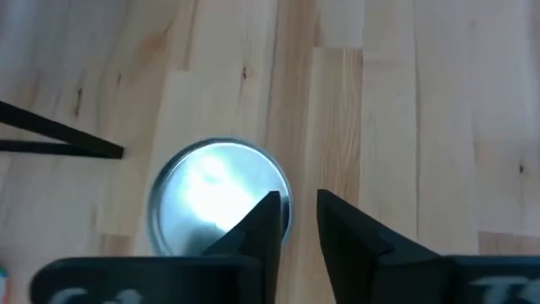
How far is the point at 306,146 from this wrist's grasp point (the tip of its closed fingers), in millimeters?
121

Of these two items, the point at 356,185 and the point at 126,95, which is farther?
the point at 126,95

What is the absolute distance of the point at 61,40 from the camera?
0.891 feet

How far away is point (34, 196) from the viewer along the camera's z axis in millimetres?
239

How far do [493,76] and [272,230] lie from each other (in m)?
0.248

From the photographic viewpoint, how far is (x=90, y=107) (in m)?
0.252

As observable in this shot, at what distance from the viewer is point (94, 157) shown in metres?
0.241

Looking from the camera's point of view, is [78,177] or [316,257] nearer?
[316,257]

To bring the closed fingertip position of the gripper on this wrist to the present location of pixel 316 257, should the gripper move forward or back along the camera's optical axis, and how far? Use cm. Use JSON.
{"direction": "forward", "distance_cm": 9.8}

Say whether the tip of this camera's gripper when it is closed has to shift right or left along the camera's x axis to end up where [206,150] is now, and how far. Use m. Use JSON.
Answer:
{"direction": "left", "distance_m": 0.066}

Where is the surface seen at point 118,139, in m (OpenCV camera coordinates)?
(-0.137, -0.014, 0.243)

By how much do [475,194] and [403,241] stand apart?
0.611ft

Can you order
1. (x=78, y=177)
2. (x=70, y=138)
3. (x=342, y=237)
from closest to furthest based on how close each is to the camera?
1. (x=342, y=237)
2. (x=70, y=138)
3. (x=78, y=177)

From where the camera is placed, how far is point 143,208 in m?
0.228

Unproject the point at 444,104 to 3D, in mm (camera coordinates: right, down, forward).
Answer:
(140, -41, 221)

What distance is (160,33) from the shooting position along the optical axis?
0.261 m

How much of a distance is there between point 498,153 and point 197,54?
265 millimetres

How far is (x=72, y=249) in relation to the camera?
22.6 cm

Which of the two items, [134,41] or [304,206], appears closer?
[304,206]

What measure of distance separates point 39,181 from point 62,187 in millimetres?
24

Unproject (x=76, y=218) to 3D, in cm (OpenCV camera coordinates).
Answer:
(-16.8, 5.4, 23.1)

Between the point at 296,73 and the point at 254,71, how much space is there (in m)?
0.038

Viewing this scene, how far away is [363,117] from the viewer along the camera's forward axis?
0.225 m

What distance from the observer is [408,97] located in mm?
225

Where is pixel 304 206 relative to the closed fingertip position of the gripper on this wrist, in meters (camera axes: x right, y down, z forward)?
(0.015, 0.021, 0.107)

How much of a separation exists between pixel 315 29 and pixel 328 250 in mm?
214

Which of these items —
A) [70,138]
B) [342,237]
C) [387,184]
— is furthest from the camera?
[387,184]
